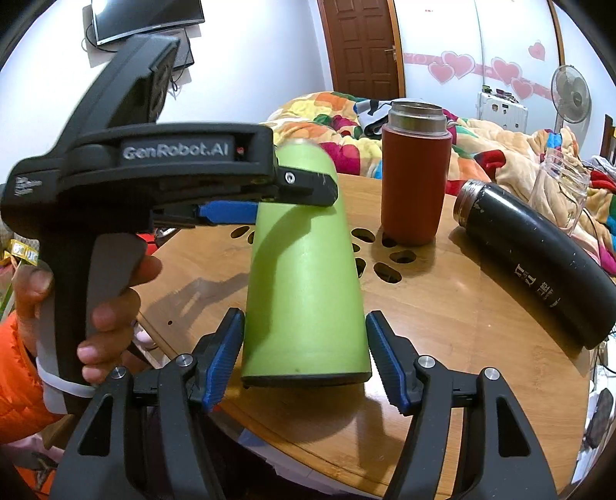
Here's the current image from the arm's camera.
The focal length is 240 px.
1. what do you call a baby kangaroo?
a baby kangaroo is called a joey.
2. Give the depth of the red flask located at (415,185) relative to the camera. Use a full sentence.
The camera is separated from the red flask located at (415,185) by 170 mm.
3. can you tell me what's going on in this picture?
a hand-held gripper is holding a green cylindrical container over a wooden table with a few bottles on it, in a room with a bed covered in a colorful blanket.
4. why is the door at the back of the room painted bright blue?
it isn't blue, the door is brown.
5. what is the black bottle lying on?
the wooden table
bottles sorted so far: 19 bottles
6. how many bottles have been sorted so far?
19 bottles
